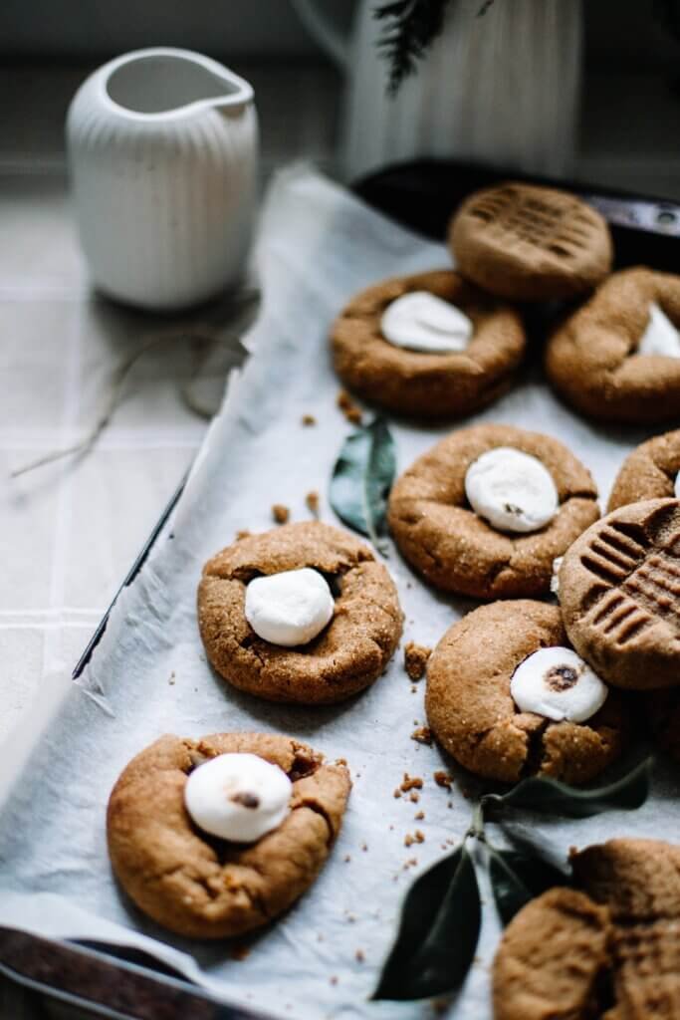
From where this photo was taken, how far away is the white marshmallow at x=238, y=797? In meters, please. Leave out the unit. 0.493
From the camera's point of view, is the white ceramic pitcher at x=164, y=175 or the ginger cookie at x=207, y=860 farther away? white ceramic pitcher
What is the distance between the green leaf at x=577, y=797 and the spot at x=181, y=812, measured point to point? In meters, please. Leave out the unit. 0.113
Work out how far the green leaf at x=577, y=797 is from the camera's viewpoint. In meters, please. Leave out the unit. 0.487
How much further from the lens than the spot at x=356, y=688 is the spot at x=305, y=131? In meters, please. Leave out the unit. 0.234
